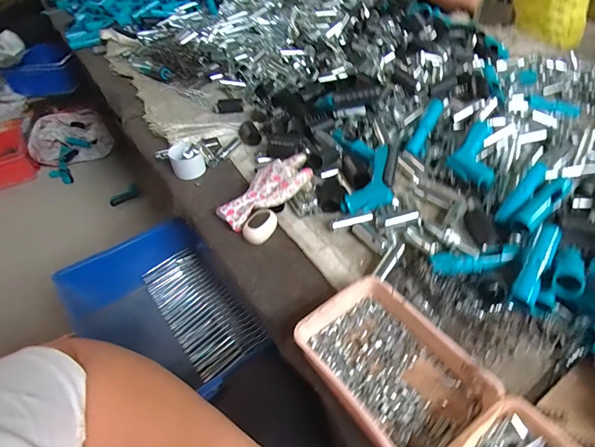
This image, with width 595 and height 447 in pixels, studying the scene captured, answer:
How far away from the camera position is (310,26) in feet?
3.914

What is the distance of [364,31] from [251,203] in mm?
803

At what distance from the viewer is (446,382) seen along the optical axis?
1.419 feet

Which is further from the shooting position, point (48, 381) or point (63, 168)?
point (63, 168)

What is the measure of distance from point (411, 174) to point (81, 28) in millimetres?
1343

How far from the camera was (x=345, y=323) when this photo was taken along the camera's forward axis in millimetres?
489

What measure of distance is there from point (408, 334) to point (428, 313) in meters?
0.040

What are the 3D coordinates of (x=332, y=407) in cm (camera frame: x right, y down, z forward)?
(4.0, 21.3, 43.3)

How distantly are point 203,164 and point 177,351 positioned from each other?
40.0 centimetres

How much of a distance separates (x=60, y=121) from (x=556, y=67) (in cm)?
220.0

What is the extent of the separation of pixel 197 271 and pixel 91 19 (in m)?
1.089

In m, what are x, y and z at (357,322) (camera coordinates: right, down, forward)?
(0.079, 0.130, 0.491)

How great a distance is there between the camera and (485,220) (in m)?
0.557

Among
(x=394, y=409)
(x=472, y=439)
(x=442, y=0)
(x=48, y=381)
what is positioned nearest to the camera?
(x=48, y=381)

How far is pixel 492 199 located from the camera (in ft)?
2.029

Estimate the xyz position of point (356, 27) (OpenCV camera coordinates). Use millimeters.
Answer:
(187, -617, 1157)

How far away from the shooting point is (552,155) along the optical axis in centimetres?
63.2

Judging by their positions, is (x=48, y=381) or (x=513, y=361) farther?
(x=513, y=361)

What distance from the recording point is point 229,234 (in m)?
0.623

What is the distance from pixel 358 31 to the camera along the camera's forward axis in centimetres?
114.2

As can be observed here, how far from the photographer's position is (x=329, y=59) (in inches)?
38.96

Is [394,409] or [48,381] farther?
[394,409]

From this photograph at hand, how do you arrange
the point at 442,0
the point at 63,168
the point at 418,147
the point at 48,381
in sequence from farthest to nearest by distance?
1. the point at 63,168
2. the point at 442,0
3. the point at 418,147
4. the point at 48,381
